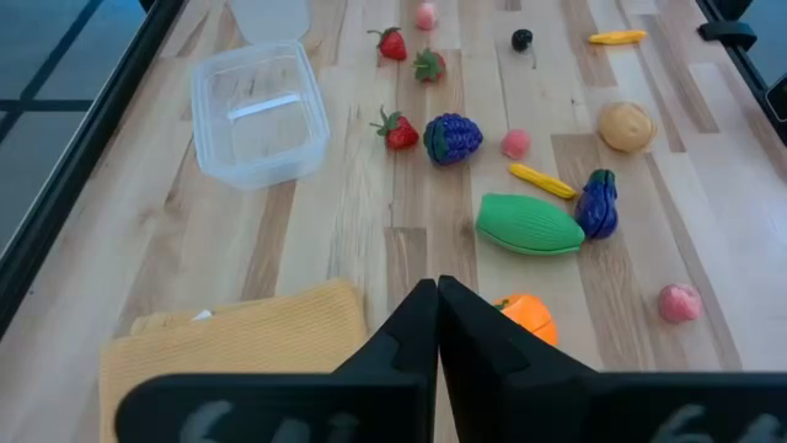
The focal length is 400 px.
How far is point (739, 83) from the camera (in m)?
0.450
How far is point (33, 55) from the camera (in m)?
1.860
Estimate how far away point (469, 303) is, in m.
0.087
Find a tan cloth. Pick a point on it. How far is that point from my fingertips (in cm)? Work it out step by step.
Where the fingertips would meet: at (434, 295), depth ≈ 11.0 cm
Tan cloth: at (283, 334), depth ≈ 29.1 cm
Ahead = object depth - fingertip depth = 29.1 - 11.0 = 18.1 cm
Right of the fingertips ≈ -9.4 cm
Down from the fingertips ≈ 6.0 cm
Straight-line distance = √(ahead² + right² + down²) = √(18.1² + (-9.4)² + 6.0²) = 21.3 cm
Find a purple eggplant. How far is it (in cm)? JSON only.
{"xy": [594, 214], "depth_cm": 33.6}
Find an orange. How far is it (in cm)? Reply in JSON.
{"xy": [523, 307], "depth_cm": 28.4}
